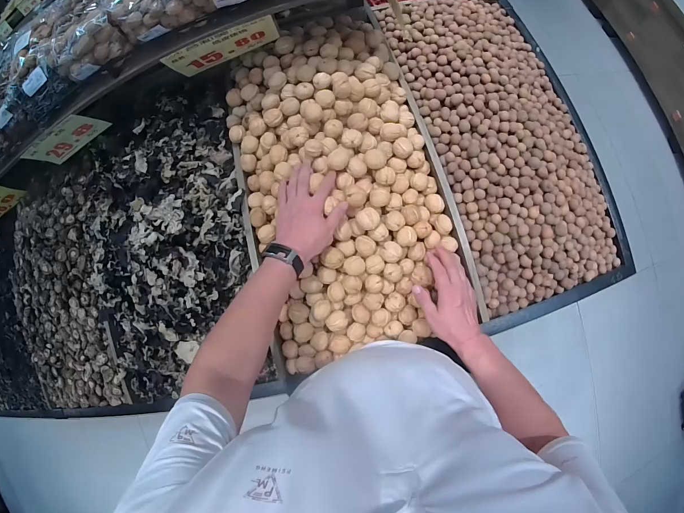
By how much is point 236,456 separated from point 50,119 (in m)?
0.748

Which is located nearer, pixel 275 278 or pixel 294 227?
pixel 275 278

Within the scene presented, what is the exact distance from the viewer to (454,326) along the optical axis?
0.524m

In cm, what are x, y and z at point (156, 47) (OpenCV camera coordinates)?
(-33.5, -37.0, 47.5)

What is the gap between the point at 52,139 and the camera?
0.549 metres

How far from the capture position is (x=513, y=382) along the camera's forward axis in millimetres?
452

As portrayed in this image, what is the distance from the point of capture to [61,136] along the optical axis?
0.559 meters

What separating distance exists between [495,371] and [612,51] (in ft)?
7.433

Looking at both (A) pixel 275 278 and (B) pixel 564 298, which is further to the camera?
(B) pixel 564 298

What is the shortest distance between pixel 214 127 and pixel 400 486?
749 mm

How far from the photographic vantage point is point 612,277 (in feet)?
1.951

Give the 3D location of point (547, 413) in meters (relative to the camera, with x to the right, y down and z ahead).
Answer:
(0.294, 0.230, 0.404)

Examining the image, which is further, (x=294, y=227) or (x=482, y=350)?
(x=294, y=227)

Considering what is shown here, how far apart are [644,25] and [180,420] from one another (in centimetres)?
269.2

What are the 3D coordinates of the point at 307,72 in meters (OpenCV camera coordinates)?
(-0.068, -0.347, 0.591)

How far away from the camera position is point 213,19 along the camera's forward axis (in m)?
0.477

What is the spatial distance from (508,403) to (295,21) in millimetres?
887

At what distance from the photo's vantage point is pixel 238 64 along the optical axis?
70.5 cm

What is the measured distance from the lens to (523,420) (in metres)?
0.407

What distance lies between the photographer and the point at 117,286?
62.9 centimetres

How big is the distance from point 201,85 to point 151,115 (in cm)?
14.9
